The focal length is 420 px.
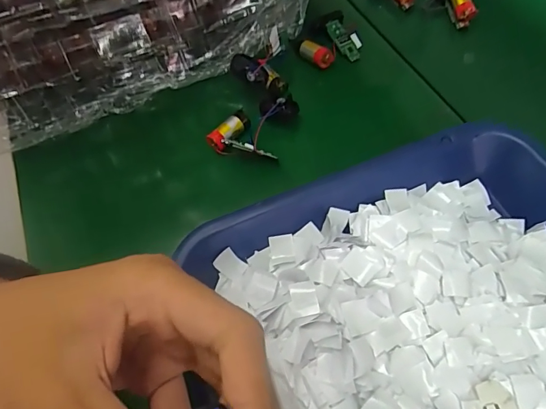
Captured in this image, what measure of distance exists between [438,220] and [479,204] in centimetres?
3.9

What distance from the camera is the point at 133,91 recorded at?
35.8cm

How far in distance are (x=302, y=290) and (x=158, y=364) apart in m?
0.10

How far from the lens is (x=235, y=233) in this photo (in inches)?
10.45

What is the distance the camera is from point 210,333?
0.14 meters

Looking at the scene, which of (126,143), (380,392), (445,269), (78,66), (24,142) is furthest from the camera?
(126,143)

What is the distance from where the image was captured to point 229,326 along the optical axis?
0.460 feet

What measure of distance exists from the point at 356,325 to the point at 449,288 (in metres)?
0.06

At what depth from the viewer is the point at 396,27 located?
17.08 inches

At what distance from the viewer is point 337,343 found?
0.760ft

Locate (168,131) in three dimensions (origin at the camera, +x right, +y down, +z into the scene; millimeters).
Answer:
(-99, -69, 399)

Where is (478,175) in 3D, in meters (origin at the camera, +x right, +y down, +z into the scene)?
(0.142, -0.020, 0.291)

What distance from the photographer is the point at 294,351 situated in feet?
0.75

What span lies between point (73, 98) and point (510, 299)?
0.34m

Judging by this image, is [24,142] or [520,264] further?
[24,142]

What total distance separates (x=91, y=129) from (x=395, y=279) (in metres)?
0.28

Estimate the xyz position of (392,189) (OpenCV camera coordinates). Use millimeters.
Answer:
(79, -10, 280)

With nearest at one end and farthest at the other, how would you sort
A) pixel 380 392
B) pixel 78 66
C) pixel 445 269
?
pixel 380 392 → pixel 445 269 → pixel 78 66

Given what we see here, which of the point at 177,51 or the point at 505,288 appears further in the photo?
the point at 177,51

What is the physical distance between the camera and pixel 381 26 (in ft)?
1.44

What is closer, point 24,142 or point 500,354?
point 500,354

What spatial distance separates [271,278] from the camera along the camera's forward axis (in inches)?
10.13

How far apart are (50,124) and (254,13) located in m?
0.19
